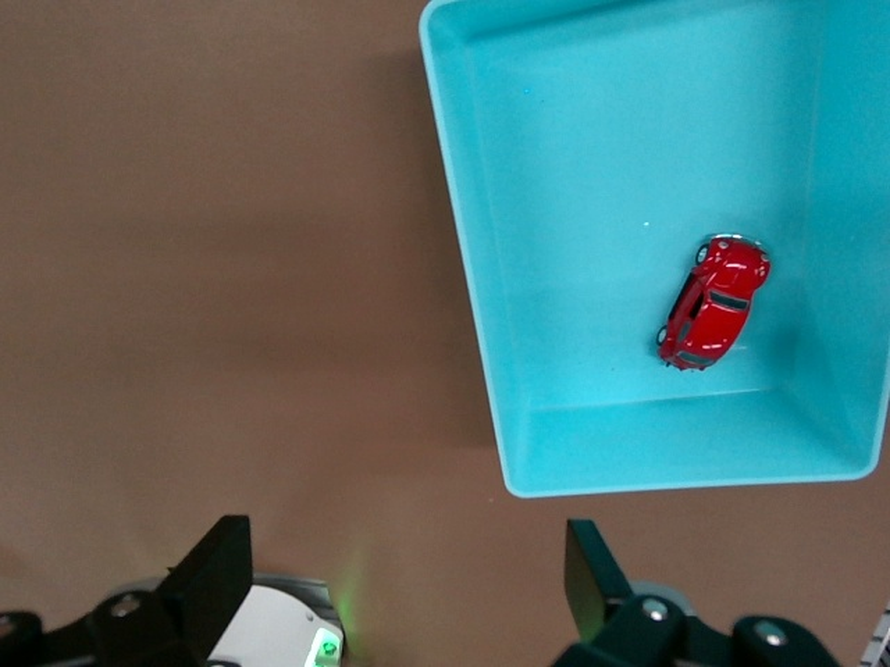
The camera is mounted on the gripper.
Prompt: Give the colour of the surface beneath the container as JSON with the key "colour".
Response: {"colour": "brown"}

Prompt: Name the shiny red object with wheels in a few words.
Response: A toy car

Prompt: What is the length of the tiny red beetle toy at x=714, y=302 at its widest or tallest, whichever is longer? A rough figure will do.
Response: Roughly 10 cm at its longest.

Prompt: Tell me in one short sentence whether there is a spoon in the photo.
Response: No, there is no spoon in the photo.

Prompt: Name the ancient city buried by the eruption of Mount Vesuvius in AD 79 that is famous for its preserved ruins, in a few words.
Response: Pompeii

